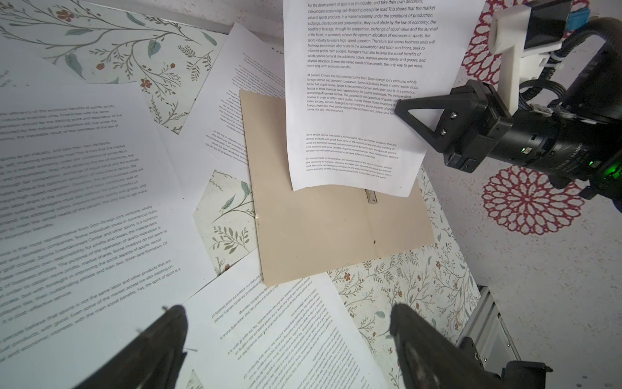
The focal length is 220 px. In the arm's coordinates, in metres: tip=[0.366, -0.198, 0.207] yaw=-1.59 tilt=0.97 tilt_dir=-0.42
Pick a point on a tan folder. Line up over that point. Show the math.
Tan folder: at (322, 231)
Where the gripper would land: (207, 301)
Error right in the image ≈ 0.176 m
Error up in the image ≈ 0.097 m
Image right, in the arm's axes = (cos(yaw), sin(yaw)) = (cos(-1.59), sin(-1.59)) = (-0.019, -1.000)
Image up, in the arm's axes = (-sin(yaw), cos(yaw)) = (1.000, -0.019)
Move = error right × image right + error up × image up = 0.176 × (-0.019, -1.000) + 0.097 × (1.000, -0.019) = (0.094, -0.178) m
Goal = tip + move = (0.366, -0.198) + (0.094, -0.178) = (0.460, -0.376) m
Distance to move = √(0.094² + (-0.178)²) = 0.201 m
Lined up before moving (within 0.02 m)? 0.201 ≥ 0.02, so no
